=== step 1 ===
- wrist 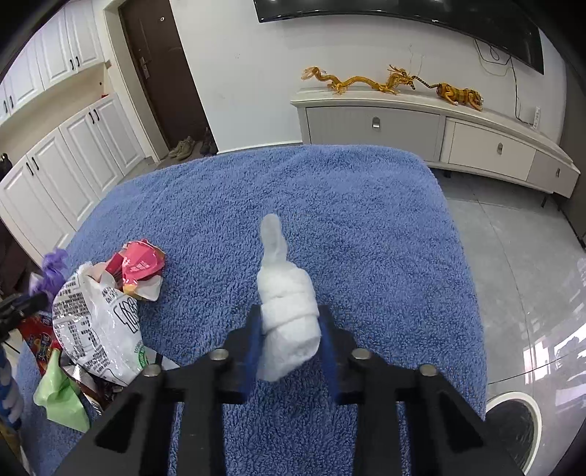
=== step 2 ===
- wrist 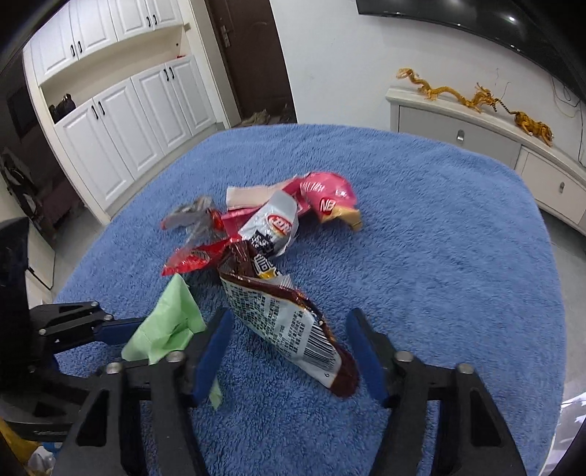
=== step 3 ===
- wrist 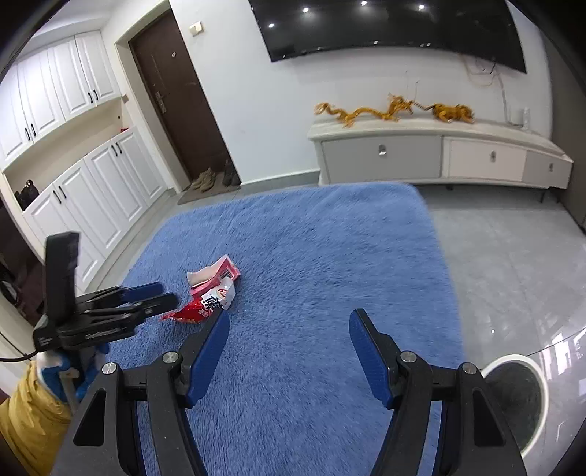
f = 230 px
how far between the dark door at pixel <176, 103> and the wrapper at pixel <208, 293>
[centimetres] Best guess: 208.7cm.
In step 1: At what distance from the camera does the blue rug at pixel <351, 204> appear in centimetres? Approximately 16.9cm.
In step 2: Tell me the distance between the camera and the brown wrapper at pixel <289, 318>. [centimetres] Looks like 10.0cm.
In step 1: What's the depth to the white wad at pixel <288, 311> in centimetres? About 10.2cm.
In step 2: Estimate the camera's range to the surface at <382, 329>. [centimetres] Around 11.1cm.
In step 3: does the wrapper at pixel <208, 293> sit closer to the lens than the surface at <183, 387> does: No.
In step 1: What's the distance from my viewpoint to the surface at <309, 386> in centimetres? About 9.5cm.
